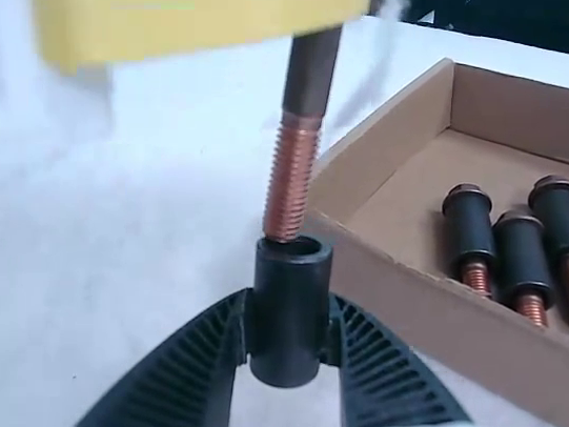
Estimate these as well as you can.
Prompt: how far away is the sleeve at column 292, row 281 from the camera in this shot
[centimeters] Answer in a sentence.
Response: Along the camera's viewing axis, the sleeve at column 292, row 281 is 11.2 centimeters out.

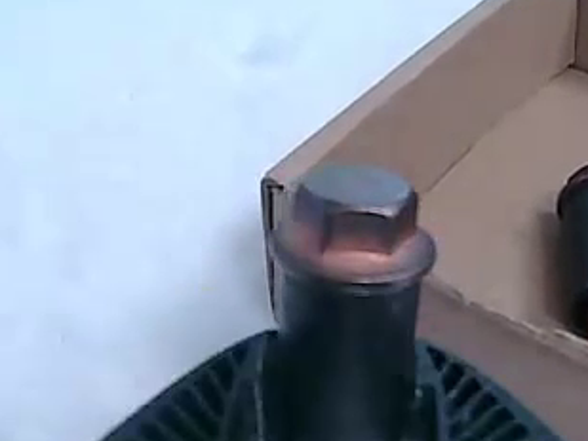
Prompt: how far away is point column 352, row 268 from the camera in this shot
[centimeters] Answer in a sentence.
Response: Along the camera's viewing axis, point column 352, row 268 is 10.9 centimeters out.

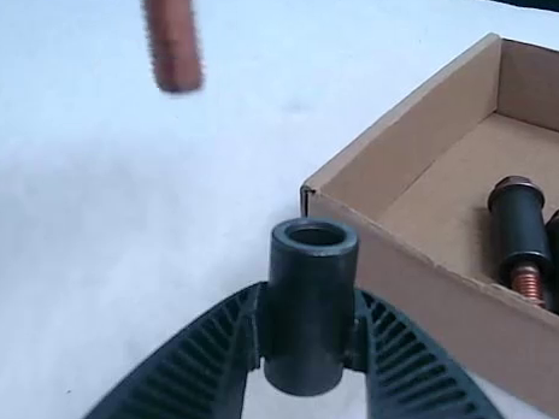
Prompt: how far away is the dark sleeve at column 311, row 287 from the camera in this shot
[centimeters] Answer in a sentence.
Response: Along the camera's viewing axis, the dark sleeve at column 311, row 287 is 11.4 centimeters out.

